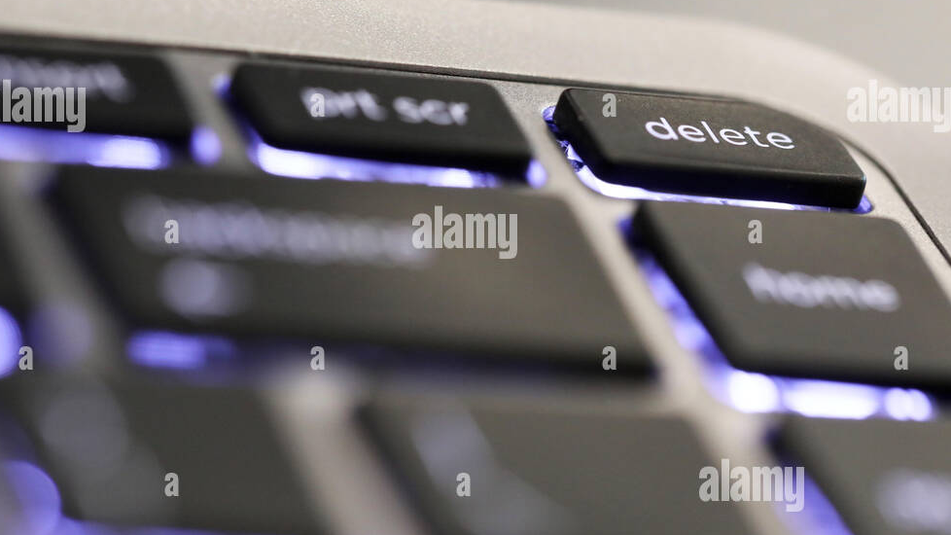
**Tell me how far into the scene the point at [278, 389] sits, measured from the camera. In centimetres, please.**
about 7.2 centimetres

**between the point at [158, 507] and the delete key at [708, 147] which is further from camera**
the delete key at [708, 147]

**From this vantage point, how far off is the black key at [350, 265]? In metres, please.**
about 0.076 metres

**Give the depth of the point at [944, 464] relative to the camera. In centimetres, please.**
about 7.8 centimetres

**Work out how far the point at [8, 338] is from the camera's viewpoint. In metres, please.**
about 0.070 metres

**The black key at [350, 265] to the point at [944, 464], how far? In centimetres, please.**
about 2.7 centimetres

